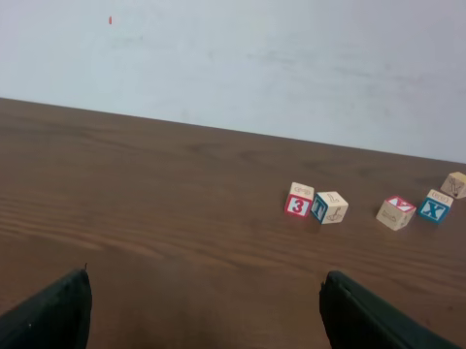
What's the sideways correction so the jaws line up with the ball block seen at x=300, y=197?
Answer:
116 millimeters right
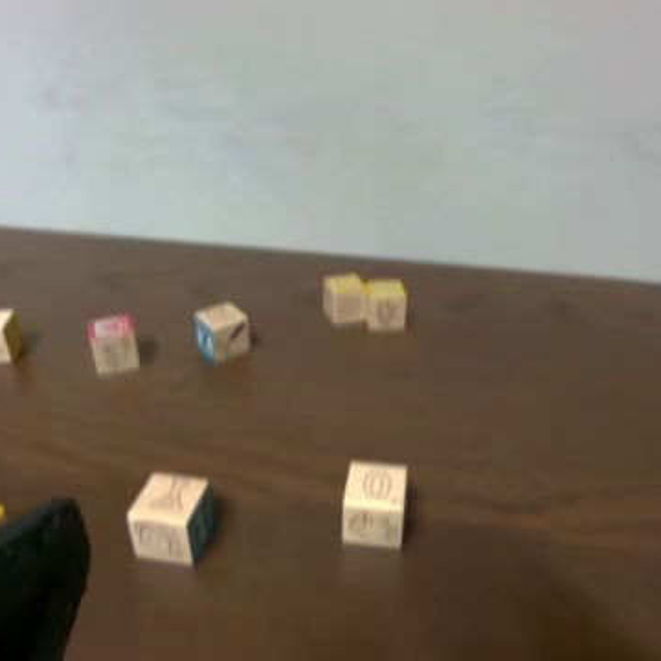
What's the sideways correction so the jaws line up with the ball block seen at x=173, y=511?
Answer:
93 millimeters left
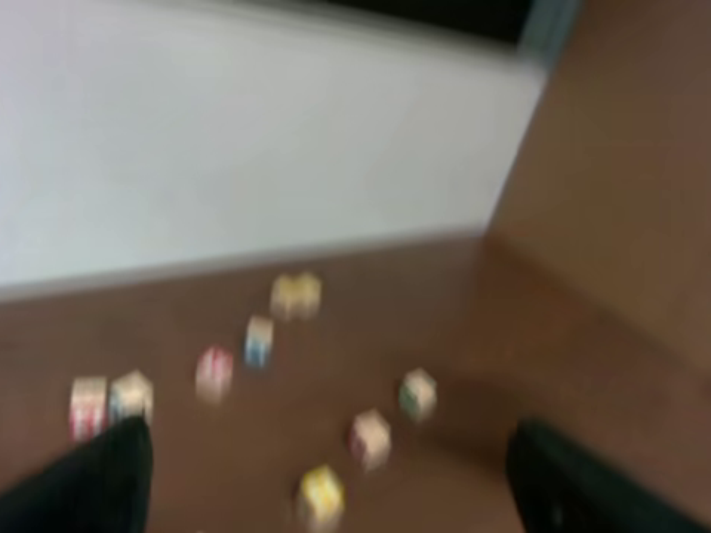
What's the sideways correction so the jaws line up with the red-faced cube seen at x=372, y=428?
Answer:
43 millimeters right
